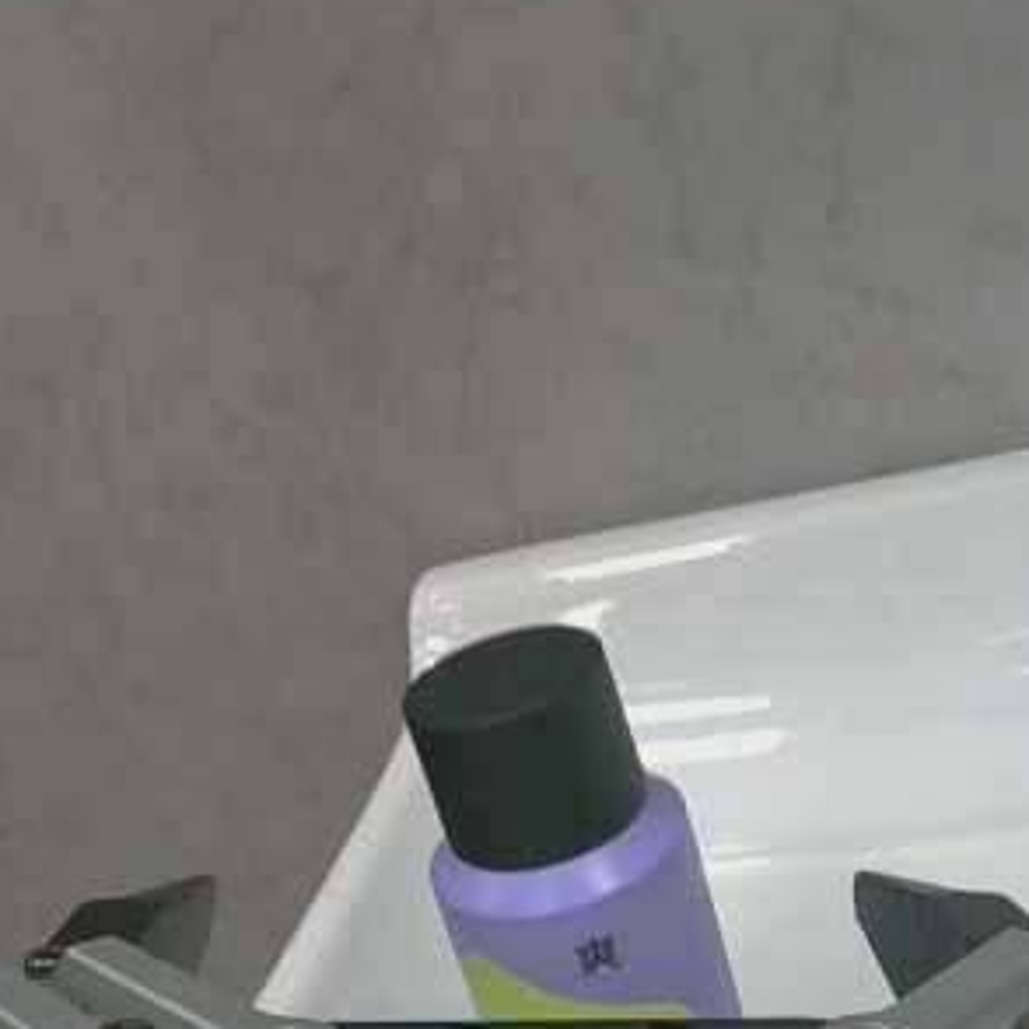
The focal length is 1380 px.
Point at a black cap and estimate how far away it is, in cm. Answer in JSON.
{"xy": [519, 733], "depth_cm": 19.8}
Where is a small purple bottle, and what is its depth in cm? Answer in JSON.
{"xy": [568, 866], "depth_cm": 20.3}
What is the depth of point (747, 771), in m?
0.350
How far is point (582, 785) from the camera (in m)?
0.202
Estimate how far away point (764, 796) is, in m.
0.346
